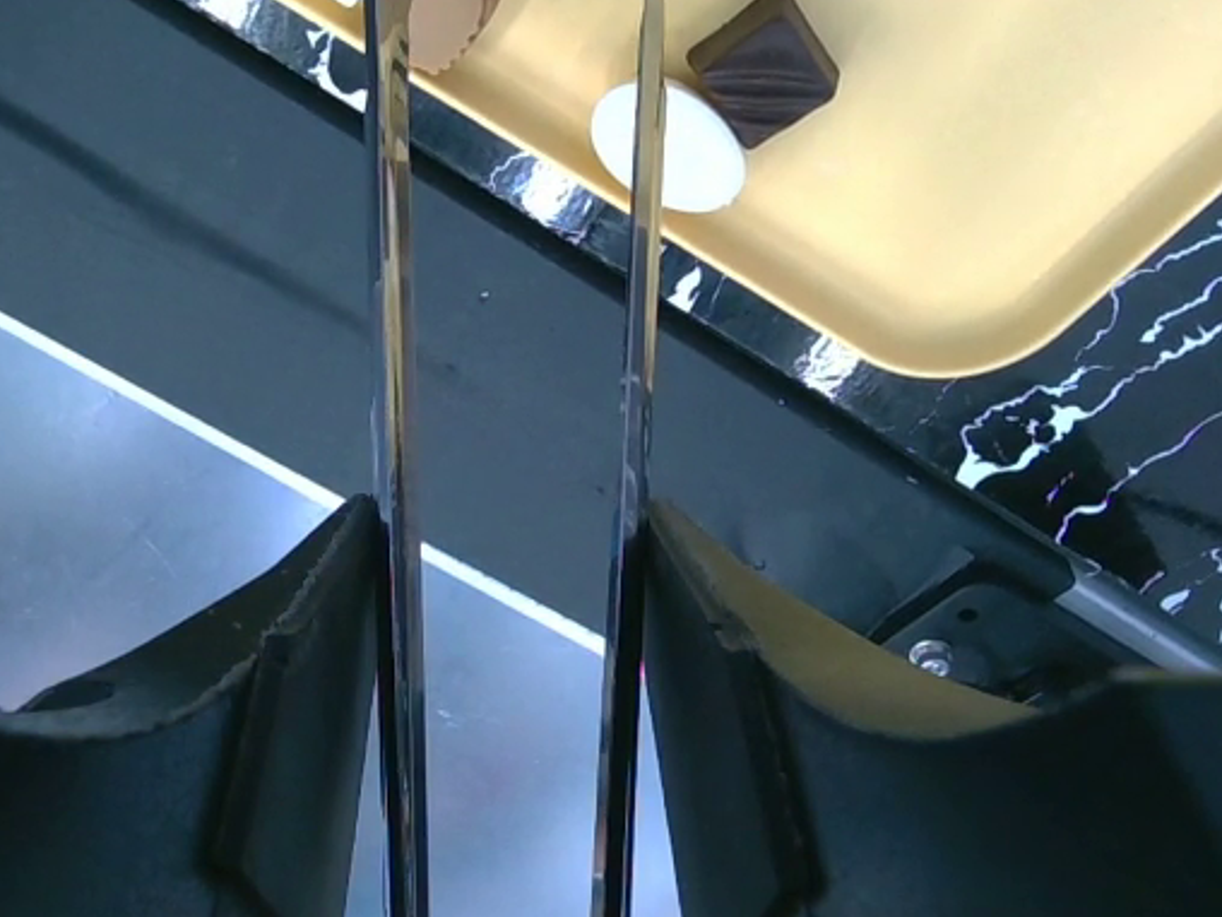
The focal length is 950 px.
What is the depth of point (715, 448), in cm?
29.0
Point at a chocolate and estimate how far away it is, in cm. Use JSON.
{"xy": [763, 68], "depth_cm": 20.8}
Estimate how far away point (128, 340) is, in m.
0.302
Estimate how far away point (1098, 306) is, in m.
0.245
